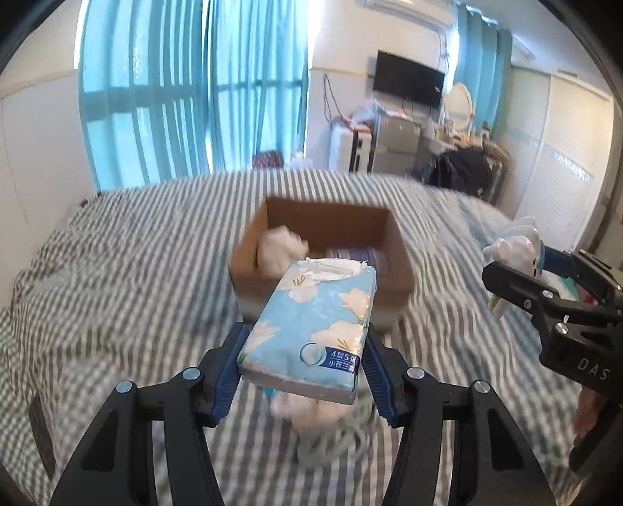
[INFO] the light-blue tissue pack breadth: 2 inches
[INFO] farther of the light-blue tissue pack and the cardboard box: The cardboard box
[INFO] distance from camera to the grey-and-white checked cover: 13 inches
